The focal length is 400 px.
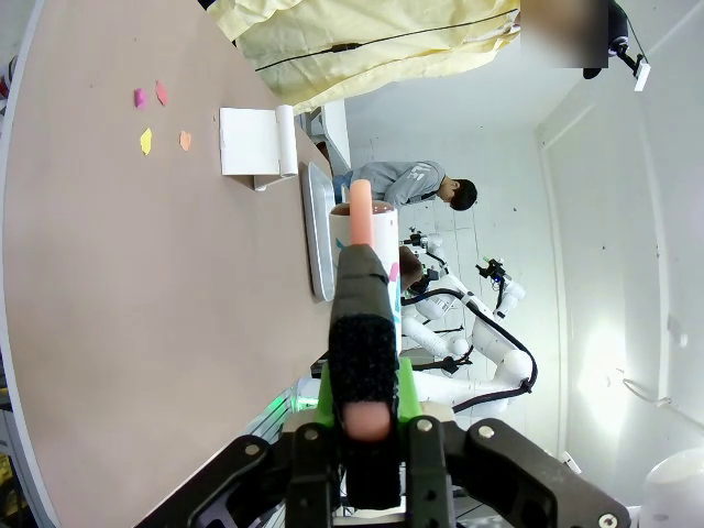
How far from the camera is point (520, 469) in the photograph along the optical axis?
0.086m

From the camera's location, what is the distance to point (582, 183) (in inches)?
111.82

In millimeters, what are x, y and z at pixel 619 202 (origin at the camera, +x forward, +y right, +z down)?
(2317, 1809, -569)

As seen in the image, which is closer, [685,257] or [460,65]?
[460,65]

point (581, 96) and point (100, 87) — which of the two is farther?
point (581, 96)

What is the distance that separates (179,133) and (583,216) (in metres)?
3.296

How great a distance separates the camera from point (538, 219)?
3.620 m

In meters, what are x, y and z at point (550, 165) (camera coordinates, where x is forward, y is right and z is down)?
(3.436, 1.850, -1.157)

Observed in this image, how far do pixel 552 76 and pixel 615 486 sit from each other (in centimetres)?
332.3

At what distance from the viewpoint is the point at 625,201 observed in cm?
224.9

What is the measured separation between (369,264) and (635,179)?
8.904 ft

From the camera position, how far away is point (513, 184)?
3.657 meters

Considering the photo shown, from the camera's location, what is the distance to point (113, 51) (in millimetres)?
275

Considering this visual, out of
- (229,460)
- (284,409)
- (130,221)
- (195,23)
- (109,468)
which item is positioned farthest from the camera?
(284,409)

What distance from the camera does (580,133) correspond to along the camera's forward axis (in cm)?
271.6

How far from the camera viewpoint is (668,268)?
72.61 inches

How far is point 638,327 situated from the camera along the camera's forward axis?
2.220m

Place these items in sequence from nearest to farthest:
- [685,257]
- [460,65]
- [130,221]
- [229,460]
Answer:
[229,460] → [130,221] → [460,65] → [685,257]

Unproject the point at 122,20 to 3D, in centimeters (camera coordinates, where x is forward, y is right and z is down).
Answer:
(27.8, -23.4, -26.1)

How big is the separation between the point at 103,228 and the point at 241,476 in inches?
11.13

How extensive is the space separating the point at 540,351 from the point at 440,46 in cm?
347.4

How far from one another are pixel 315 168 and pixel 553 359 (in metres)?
3.468

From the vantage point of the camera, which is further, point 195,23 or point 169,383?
point 195,23
